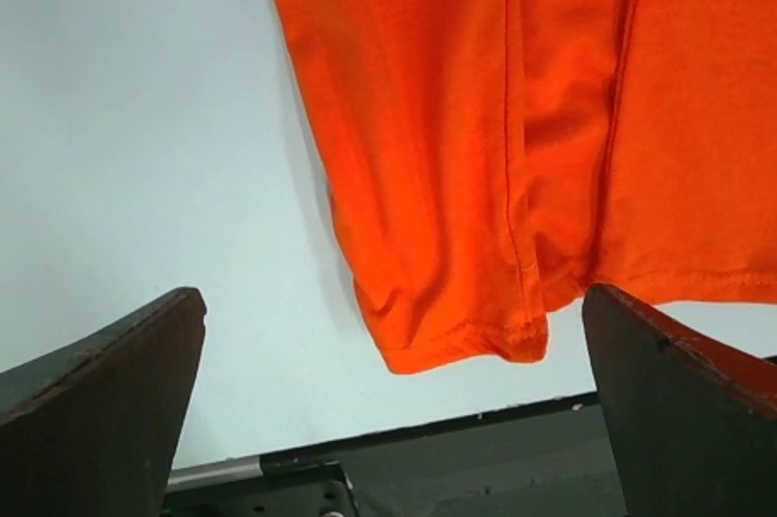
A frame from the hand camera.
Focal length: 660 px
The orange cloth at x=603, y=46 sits 14 cm from the gripper's fingertips.
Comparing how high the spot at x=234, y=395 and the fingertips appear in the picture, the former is lower.
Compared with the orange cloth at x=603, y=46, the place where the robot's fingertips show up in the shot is lower.
